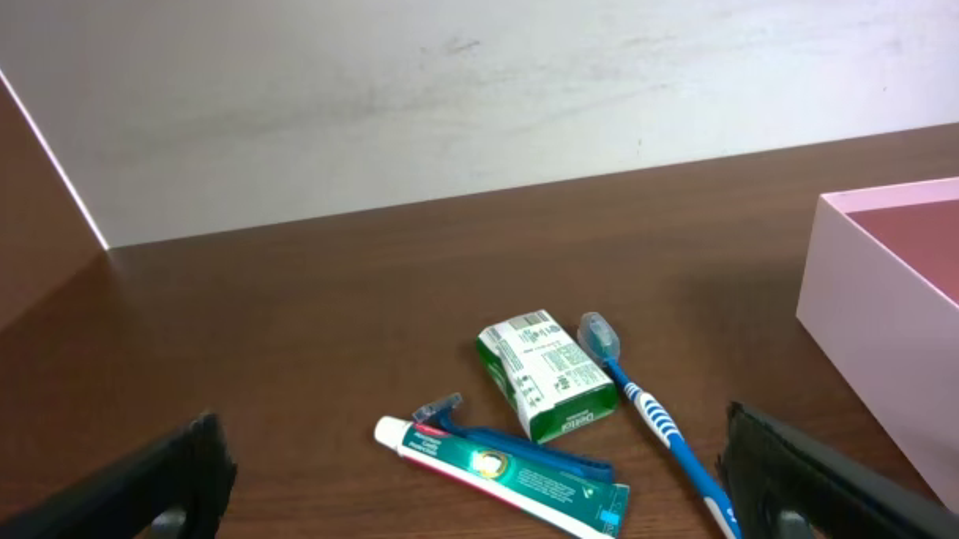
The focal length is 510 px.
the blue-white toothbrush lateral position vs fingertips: 0.077 m to the right
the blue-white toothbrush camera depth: 0.341 m
